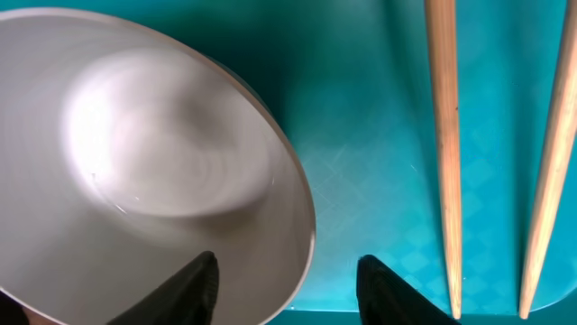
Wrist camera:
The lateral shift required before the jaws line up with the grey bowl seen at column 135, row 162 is 7 cm left.
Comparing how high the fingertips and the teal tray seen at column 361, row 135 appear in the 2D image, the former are lower.
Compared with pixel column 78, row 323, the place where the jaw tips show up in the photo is higher.
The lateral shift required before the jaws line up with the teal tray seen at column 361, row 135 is 3 cm right.
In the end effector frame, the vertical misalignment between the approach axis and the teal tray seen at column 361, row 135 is 3 cm up.
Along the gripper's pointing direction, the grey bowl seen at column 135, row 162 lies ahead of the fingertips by 4 cm.
